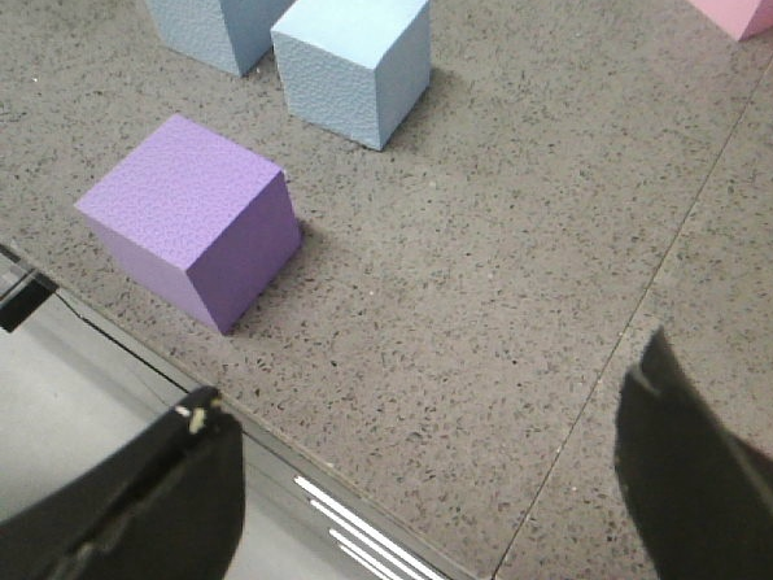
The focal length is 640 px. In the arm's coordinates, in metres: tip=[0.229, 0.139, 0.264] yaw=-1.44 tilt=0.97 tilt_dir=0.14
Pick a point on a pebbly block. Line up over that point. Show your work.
Pebbly block: at (214, 8)
Where the gripper would land: (433, 574)
Gap right in the picture ≈ -0.109 m
Gap up in the picture ≈ 0.262 m
Picture right, in the arm's axes = (cos(yaw), sin(yaw)) = (cos(-1.44), sin(-1.44)) = (0.130, -0.991)
Picture up, in the arm's axes = (-sin(yaw), cos(yaw)) = (0.991, 0.130)
Move = gap right × picture right + gap up × picture up = -0.109 × (0.130, -0.991) + 0.262 × (0.991, 0.130) = (0.245, 0.142) m
New position = tip + move = (0.229, 0.139) + (0.245, 0.142) = (0.474, 0.281) m
Distance to move = √(0.245² + 0.142²) = 0.283 m
Already lined up (within 0.02 m)? 0.283 ≥ 0.02, so no
